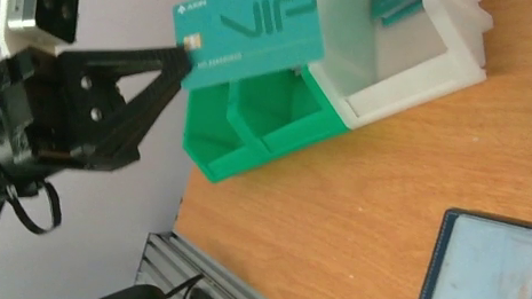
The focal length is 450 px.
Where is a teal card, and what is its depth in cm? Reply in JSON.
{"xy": [255, 29], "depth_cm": 25.5}
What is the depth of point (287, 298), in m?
0.465
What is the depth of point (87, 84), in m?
0.274
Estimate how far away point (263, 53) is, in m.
0.254
